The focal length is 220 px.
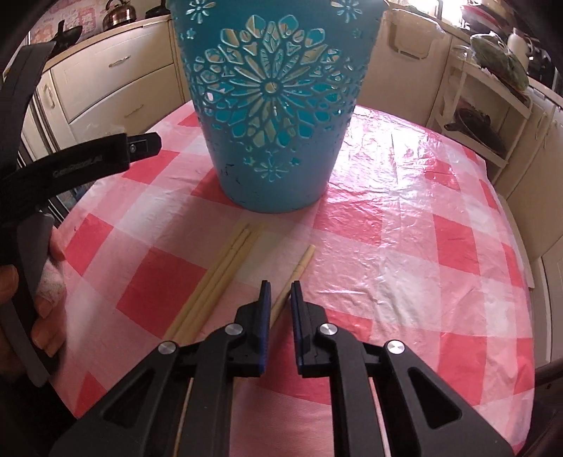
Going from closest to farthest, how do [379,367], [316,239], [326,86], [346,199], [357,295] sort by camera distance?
[379,367]
[326,86]
[357,295]
[316,239]
[346,199]

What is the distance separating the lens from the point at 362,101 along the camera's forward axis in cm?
83.9

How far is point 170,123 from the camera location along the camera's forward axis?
252 millimetres

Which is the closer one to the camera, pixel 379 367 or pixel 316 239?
pixel 379 367

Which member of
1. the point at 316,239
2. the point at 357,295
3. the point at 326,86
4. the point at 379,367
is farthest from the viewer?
the point at 316,239

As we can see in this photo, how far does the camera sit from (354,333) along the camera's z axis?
0.12 m

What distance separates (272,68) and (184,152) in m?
0.18

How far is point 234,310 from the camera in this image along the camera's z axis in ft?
0.40

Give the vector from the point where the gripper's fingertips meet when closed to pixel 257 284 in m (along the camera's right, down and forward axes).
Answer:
(-0.017, -0.005, 0.004)

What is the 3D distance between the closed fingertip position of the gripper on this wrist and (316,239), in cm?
4.8

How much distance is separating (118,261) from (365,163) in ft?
0.82

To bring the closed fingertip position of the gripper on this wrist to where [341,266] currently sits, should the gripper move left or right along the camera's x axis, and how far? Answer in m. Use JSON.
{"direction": "right", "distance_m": 0.039}

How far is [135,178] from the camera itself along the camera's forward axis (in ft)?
0.62

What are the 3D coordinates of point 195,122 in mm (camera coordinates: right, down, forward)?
(-121, -156, 254)

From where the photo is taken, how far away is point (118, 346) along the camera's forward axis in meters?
0.10

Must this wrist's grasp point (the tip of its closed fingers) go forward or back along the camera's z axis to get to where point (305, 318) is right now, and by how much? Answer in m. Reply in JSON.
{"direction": "back", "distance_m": 0.042}

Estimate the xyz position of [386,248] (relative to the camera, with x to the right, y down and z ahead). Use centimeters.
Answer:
(7.9, 1.0, 15.1)

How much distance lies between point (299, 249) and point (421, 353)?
0.11m

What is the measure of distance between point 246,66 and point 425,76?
102.8 centimetres

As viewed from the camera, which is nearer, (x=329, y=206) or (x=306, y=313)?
(x=306, y=313)

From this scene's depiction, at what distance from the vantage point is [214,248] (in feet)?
0.48

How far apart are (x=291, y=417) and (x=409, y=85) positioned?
1.11 m

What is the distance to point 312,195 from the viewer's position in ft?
0.53

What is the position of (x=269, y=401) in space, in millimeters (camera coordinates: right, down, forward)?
(-7, 90, 91)

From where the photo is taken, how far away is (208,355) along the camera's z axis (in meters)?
0.06
